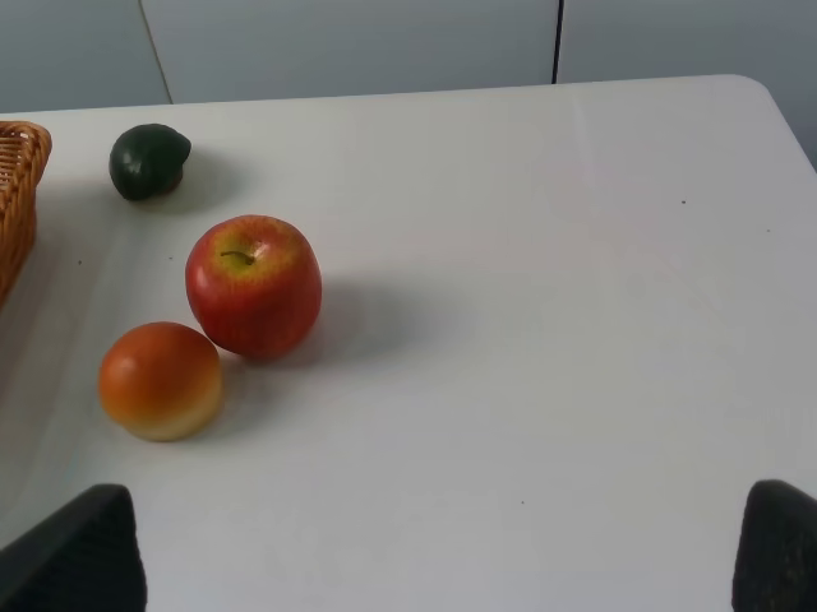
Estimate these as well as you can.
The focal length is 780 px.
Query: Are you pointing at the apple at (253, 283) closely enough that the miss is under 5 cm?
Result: no
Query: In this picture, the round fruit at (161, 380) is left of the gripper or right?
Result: left
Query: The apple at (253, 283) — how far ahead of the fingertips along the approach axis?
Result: about 311 mm
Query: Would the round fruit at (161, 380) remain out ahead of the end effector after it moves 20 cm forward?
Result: yes
